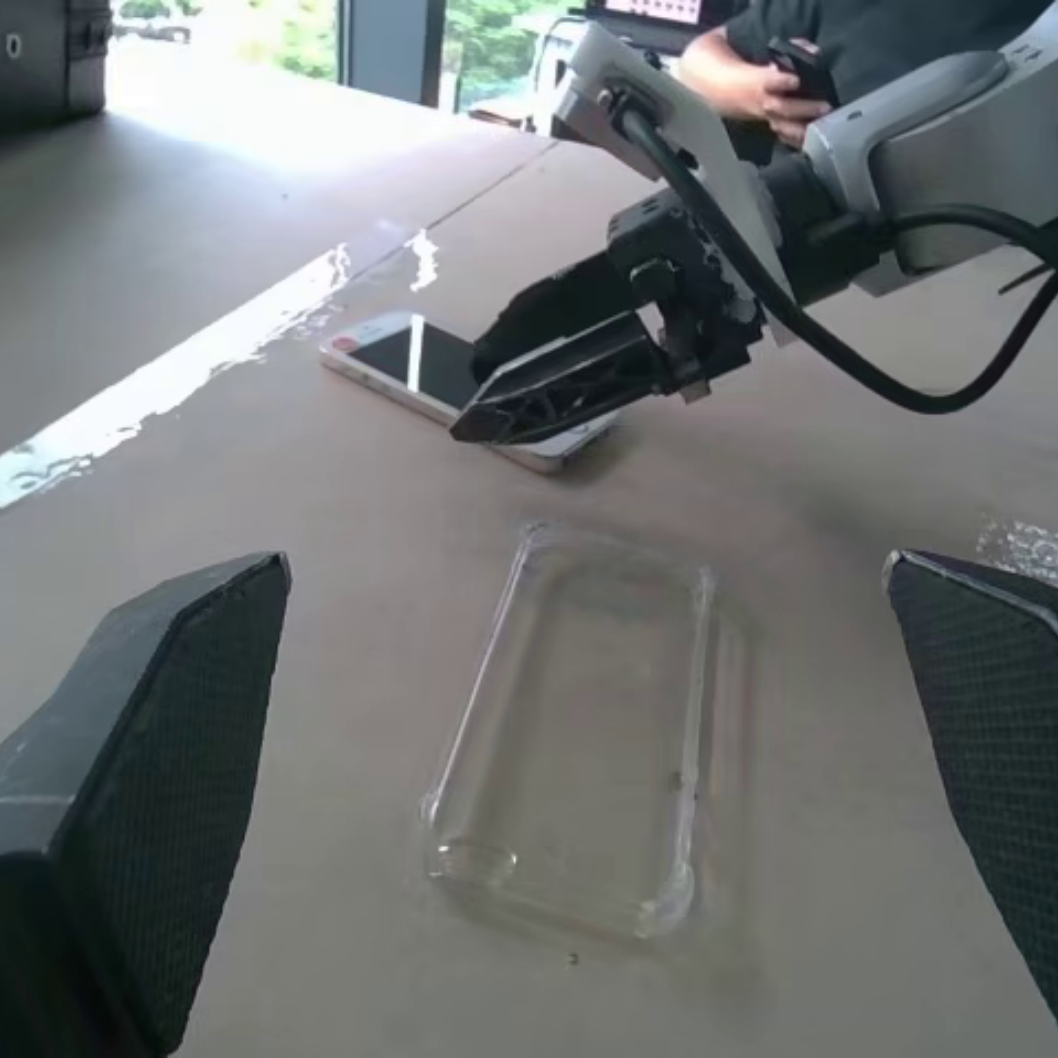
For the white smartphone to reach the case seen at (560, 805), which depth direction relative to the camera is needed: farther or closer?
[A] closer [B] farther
A
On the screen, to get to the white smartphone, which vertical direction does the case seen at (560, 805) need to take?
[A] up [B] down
A
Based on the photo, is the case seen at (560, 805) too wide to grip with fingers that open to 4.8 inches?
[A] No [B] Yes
A
